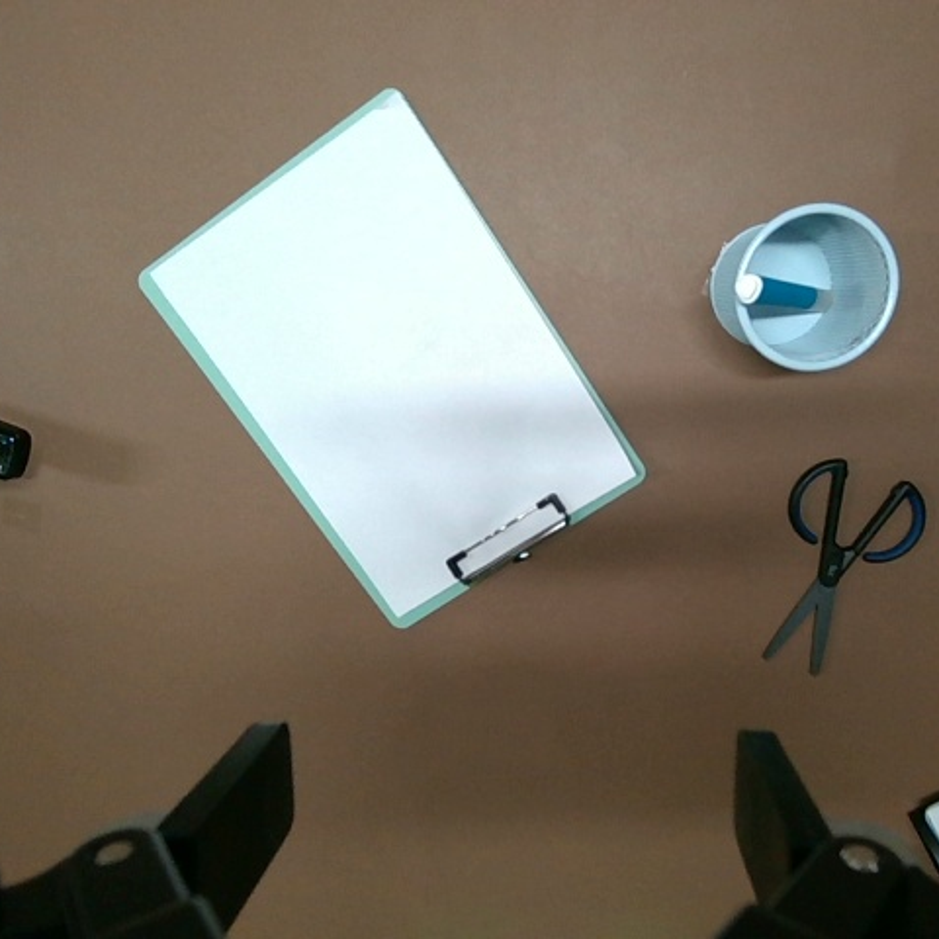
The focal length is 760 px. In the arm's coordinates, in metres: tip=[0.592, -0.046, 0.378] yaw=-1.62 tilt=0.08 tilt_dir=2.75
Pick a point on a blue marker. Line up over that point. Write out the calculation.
Blue marker: pixel (758, 292)
Spot straight below the gripper: (564, 453)
Offset right in the picture ~ 0.106 m
Offset up in the picture ~ 0.104 m
Picture right, in the arm's axes = (cos(yaw), sin(yaw)) = (cos(-1.62), sin(-1.62)) = (-0.049, -0.999)
Picture up, in the arm's axes = (-sin(yaw), cos(yaw)) = (0.999, -0.049)
Move = offset right * picture right + offset up * picture up = 0.106 * (-0.049, -0.999) + 0.104 * (0.999, -0.049) = (0.099, -0.111) m
Goal = tip + move = (0.592, -0.046) + (0.099, -0.111) = (0.691, -0.157) m
Distance to move = sqrt(0.099**2 + (-0.111)**2) = 0.149 m
Lined up to begin with (within 0.02 m)? 0.149 >= 0.02, so no
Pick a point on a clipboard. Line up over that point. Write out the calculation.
Clipboard: pixel (351, 304)
Spot straight below the gripper: (564, 453)
Offset right in the picture ~ -0.144 m
Offset up in the picture ~ 0.105 m
Picture right, in the arm's axes = (cos(yaw), sin(yaw)) = (cos(-1.62), sin(-1.62)) = (-0.049, -0.999)
Picture up, in the arm's axes = (-sin(yaw), cos(yaw)) = (0.999, -0.049)
Move = offset right * picture right + offset up * picture up = -0.144 * (-0.049, -0.999) + 0.105 * (0.999, -0.049) = (0.112, 0.139) m
Goal = tip + move = (0.592, -0.046) + (0.112, 0.139) = (0.704, 0.093) m
Distance to move = sqrt(0.112**2 + 0.139**2) = 0.179 m
Lined up to begin with (within 0.02 m)? 0.179 >= 0.02, so no
